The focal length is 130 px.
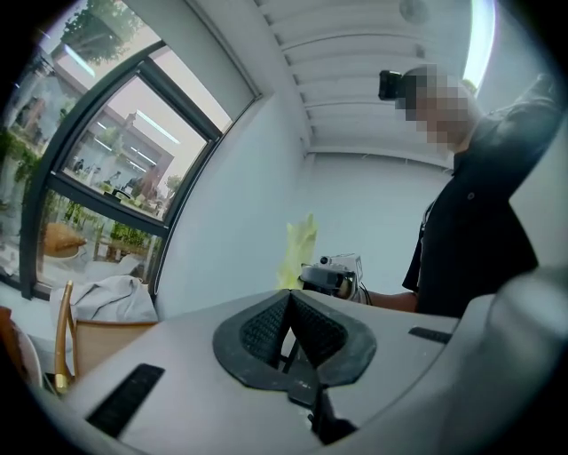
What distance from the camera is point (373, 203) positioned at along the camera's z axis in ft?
4.43

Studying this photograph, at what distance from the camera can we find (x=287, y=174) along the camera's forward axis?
153.0 cm

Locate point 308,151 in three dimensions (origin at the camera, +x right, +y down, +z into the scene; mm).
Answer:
(333, -1094, 1821)

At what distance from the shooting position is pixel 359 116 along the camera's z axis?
1189mm

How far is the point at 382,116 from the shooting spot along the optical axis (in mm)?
1050

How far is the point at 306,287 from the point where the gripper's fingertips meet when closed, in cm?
10.5

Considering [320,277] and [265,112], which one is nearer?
[320,277]

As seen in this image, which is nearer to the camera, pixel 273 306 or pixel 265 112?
pixel 273 306

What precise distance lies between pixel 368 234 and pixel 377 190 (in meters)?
0.55

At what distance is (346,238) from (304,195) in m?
0.73

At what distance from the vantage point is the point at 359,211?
137.9 centimetres

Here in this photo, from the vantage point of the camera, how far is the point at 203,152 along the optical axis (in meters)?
0.86

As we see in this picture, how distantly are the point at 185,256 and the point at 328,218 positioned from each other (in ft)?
4.52

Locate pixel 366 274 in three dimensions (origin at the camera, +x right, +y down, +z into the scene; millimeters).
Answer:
(802, 481, 1169)

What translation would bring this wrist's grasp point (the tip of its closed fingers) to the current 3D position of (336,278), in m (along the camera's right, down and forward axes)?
(0.079, 0.038, 0.104)

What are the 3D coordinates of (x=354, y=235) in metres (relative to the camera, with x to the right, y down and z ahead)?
(0.725, 0.109, 1.324)

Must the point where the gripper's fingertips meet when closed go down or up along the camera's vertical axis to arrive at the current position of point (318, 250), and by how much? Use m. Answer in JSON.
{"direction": "down", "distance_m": 0.211}

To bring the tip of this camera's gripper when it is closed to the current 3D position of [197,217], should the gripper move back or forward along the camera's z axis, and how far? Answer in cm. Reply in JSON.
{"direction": "forward", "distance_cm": 61.4}

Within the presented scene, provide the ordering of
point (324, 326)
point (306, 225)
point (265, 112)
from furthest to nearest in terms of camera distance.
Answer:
point (265, 112)
point (306, 225)
point (324, 326)

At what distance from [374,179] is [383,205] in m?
0.35

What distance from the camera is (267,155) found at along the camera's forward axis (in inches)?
45.09

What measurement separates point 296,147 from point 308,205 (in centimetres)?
79.1

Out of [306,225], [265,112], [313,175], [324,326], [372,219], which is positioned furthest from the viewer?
[313,175]

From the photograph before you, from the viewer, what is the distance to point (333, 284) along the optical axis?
209mm

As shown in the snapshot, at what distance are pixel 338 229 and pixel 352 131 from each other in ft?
4.19

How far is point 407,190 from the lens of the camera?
123.2cm

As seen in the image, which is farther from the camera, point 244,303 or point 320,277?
point 320,277
